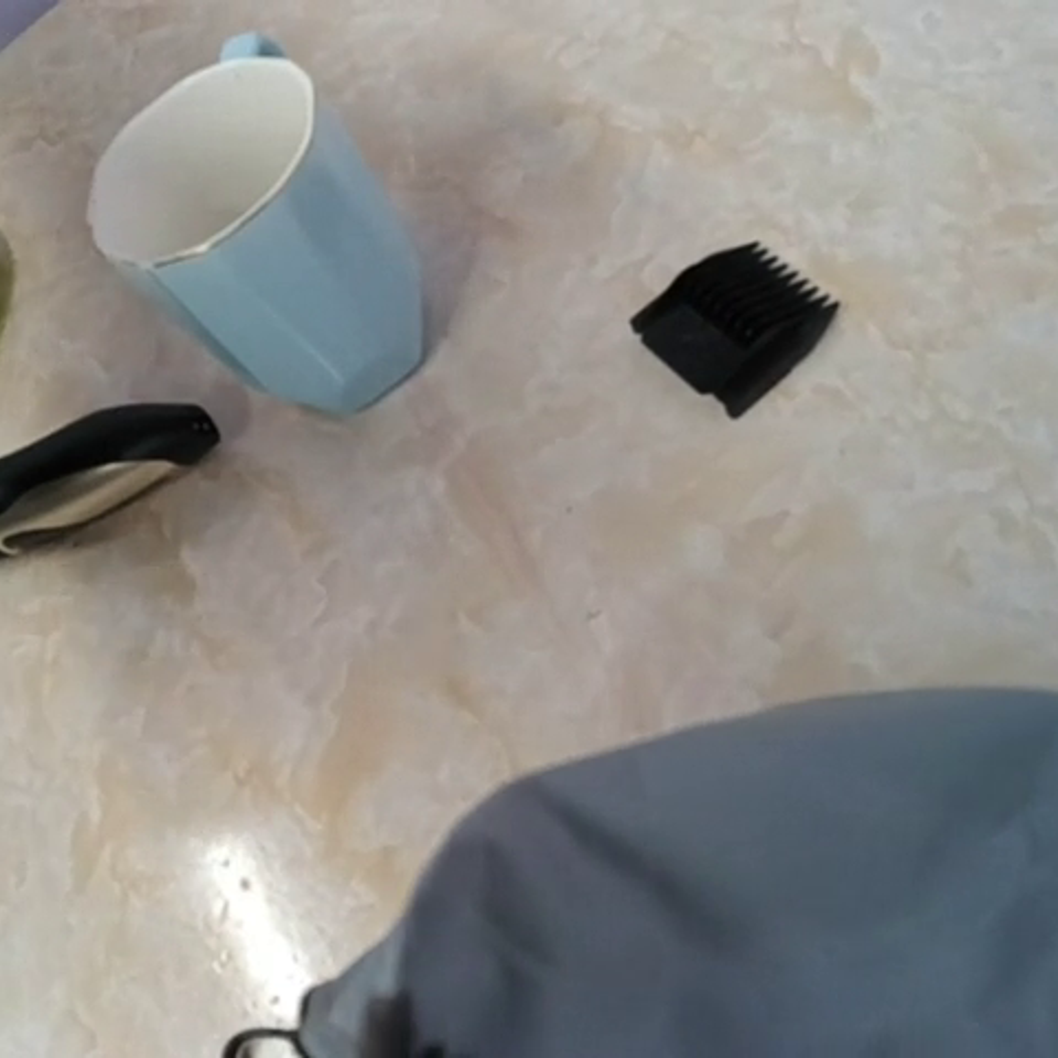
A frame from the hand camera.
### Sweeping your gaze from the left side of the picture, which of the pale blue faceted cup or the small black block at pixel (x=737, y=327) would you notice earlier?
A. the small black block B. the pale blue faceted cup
B. the pale blue faceted cup

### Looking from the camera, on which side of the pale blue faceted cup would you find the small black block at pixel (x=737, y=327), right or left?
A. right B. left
A. right

